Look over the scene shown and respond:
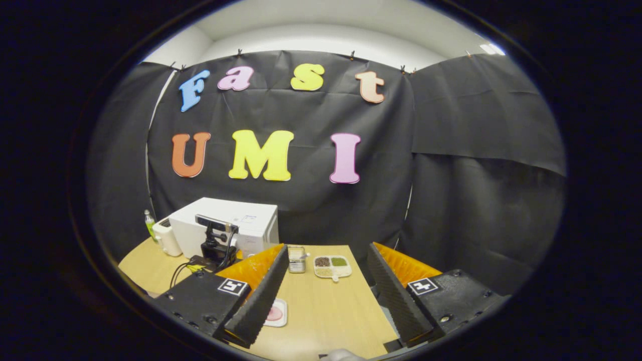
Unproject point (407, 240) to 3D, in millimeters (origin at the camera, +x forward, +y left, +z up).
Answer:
(1049, -657, -490)

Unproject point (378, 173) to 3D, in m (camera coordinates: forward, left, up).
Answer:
(0.973, -0.359, 0.074)

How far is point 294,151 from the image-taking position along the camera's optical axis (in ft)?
2.85

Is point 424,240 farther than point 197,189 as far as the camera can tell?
Yes

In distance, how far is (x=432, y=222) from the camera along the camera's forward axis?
2.896 ft

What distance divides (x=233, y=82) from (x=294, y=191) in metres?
0.88

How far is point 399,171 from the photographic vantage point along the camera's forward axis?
99.6 centimetres

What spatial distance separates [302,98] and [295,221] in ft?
2.73

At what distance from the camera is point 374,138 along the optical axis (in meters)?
0.93

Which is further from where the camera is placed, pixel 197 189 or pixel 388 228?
pixel 388 228

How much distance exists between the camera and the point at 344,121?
0.90 m

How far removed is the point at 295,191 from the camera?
2.940 feet

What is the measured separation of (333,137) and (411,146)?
573 mm

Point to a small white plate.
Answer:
(275,313)

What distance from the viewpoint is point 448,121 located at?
27.87 inches

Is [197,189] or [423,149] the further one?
[423,149]

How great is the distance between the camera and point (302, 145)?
2.867 ft

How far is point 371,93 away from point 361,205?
2.817 feet
